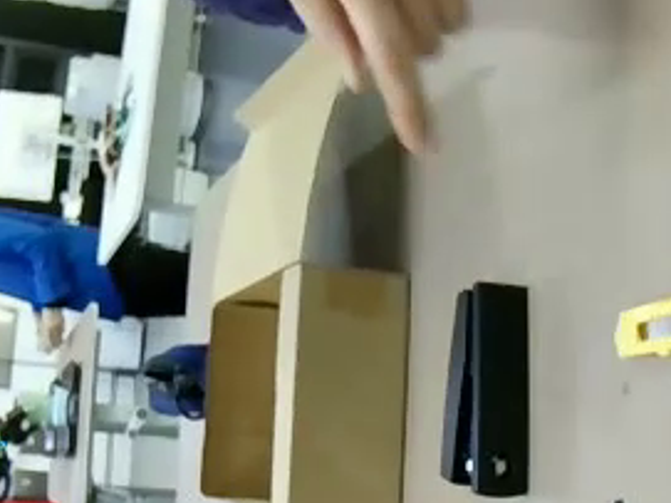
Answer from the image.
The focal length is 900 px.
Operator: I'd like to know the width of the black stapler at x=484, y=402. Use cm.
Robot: 4.9
